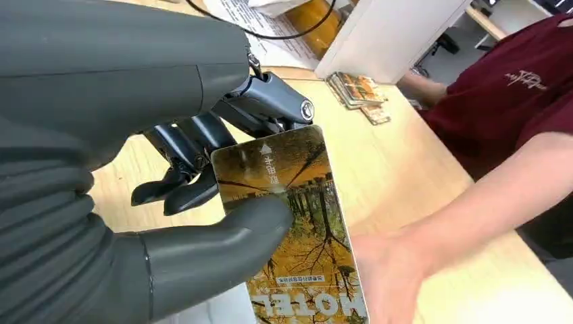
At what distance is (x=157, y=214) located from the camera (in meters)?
0.217

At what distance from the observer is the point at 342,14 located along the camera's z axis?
17.54 inches
